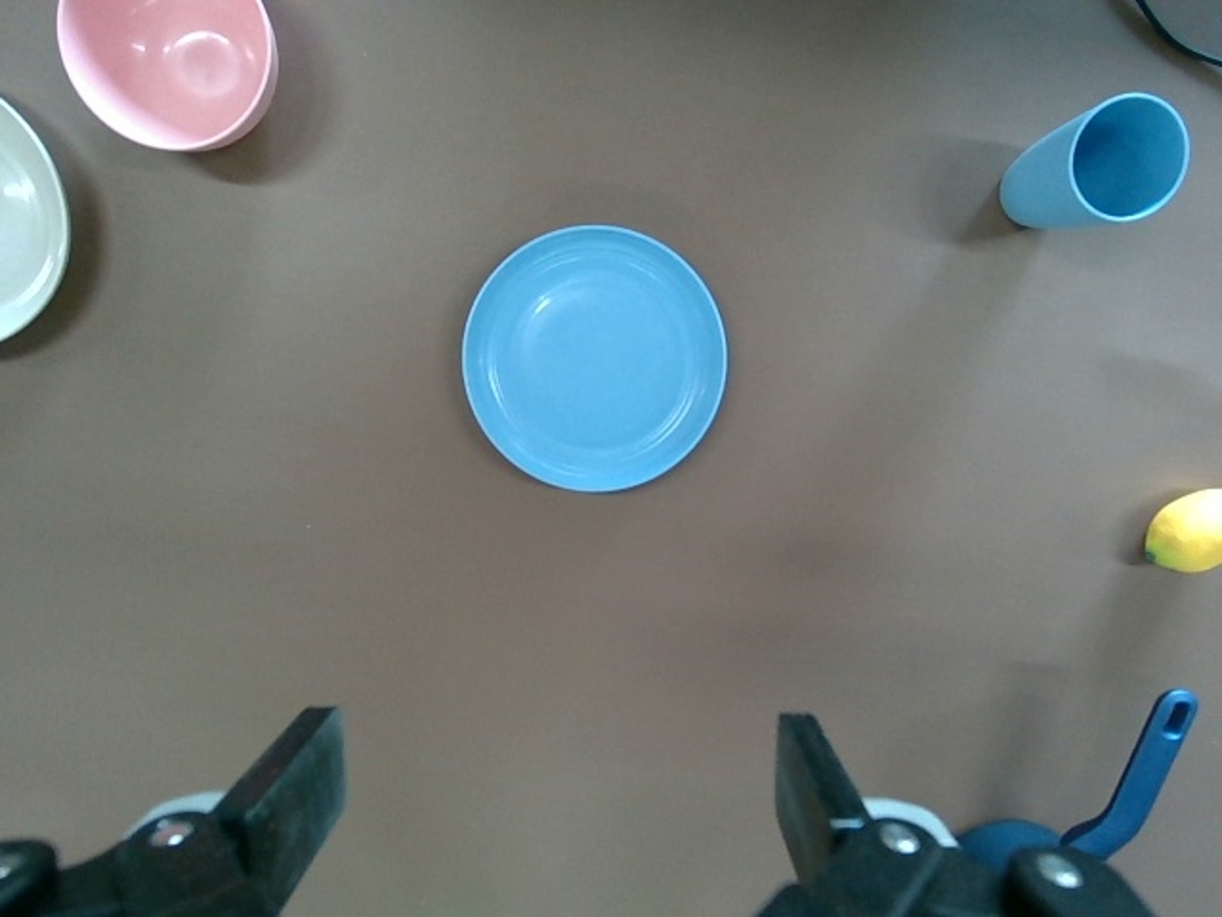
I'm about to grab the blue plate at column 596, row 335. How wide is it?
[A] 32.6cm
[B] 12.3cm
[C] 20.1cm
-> C
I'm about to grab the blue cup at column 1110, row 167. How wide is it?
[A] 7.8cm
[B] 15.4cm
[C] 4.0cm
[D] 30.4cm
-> A
